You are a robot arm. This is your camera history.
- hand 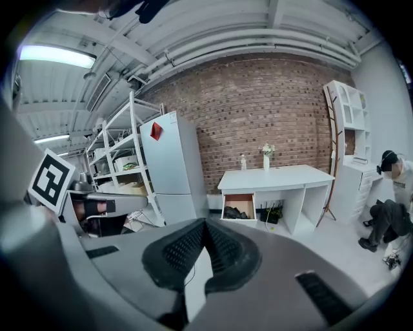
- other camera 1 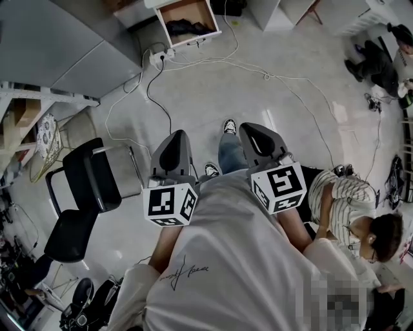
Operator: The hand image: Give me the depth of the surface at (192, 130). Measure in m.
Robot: 1.22
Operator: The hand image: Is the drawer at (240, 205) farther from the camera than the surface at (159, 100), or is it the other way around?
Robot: surface at (159, 100)
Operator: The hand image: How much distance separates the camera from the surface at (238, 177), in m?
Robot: 1.08
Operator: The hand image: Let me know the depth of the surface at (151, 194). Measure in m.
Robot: 1.11
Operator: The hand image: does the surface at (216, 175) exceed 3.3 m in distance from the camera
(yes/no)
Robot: No.
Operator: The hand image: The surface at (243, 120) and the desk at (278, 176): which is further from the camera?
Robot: surface at (243, 120)
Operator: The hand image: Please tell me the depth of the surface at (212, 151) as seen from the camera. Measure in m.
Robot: 1.42
